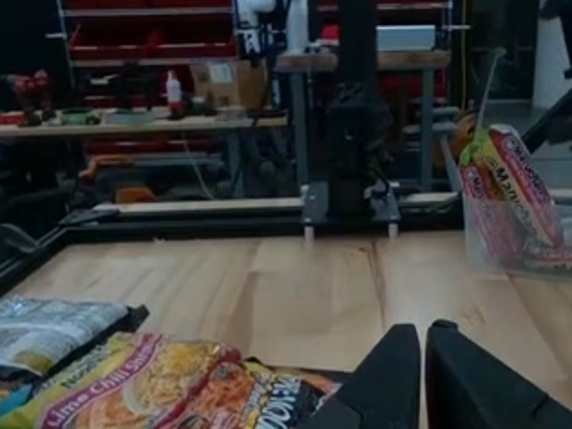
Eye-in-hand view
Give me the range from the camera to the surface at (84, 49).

Close to 12.0ft.

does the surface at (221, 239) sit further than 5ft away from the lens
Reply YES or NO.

NO.

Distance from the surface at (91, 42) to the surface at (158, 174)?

That's roughly 3.8ft.

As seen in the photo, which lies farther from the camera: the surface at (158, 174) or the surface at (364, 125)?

The surface at (158, 174) is farther.

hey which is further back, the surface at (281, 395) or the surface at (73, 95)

The surface at (73, 95) is deeper.

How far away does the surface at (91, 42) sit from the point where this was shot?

Its depth is about 12.4ft.

